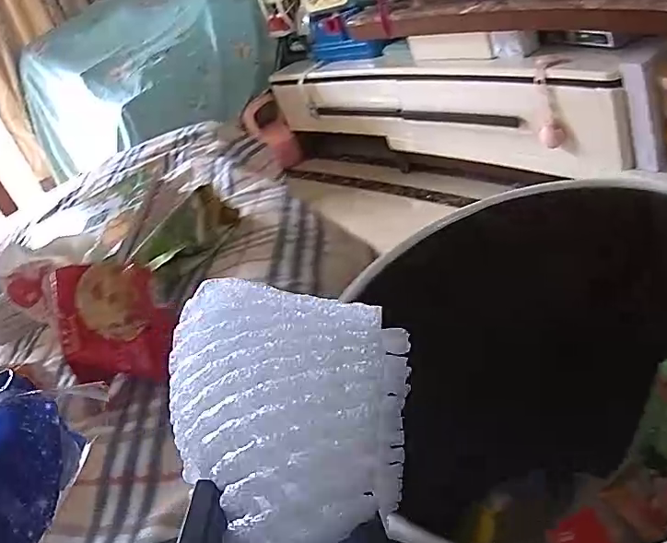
hey which is further back, the spot at pixel (27, 118) or the spot at pixel (259, 536)
Answer: the spot at pixel (27, 118)
What's the distance to the spot at pixel (310, 191) from the camera position in m?
Answer: about 1.67 m
The spot at pixel (650, 209) closer than the spot at pixel (412, 189)? Yes or no?
Answer: yes
Judge whether the spot at pixel (76, 340) lies more than 0.2 m away from the camera. Yes or no?
Answer: yes
Determine whether the spot at pixel (17, 158) is positioned at a distance of less than 1 m from the camera. Yes or no?
Answer: no
Let me check the distance from the spot at pixel (17, 158) to the spot at pixel (650, 209). (Unit: m)
Answer: about 2.62 m
